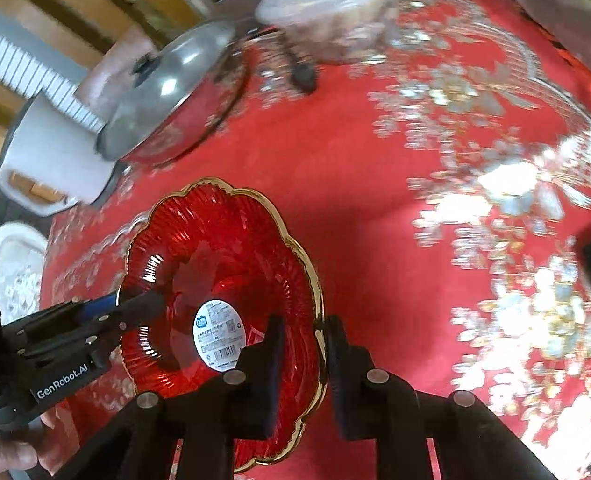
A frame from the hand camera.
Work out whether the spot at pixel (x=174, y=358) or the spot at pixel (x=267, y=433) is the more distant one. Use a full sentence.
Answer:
Out of the spot at pixel (x=174, y=358) and the spot at pixel (x=267, y=433), the one further from the camera is the spot at pixel (x=174, y=358).
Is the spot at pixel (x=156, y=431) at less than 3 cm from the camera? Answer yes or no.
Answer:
No
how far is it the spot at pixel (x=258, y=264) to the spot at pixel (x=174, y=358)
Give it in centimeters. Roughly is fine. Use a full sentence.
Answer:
The distance from the spot at pixel (x=258, y=264) to the spot at pixel (x=174, y=358) is 10 cm.
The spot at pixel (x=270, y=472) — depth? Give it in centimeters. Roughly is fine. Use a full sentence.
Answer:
Seen from the camera, the spot at pixel (x=270, y=472) lies at a depth of 18 cm.
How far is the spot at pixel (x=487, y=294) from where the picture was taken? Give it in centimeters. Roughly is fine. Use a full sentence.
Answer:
Measured from the camera, the spot at pixel (x=487, y=294) is 16 cm away.
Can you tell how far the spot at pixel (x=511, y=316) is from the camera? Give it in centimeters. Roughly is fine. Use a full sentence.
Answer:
The camera sees the spot at pixel (x=511, y=316) at a depth of 15 cm.
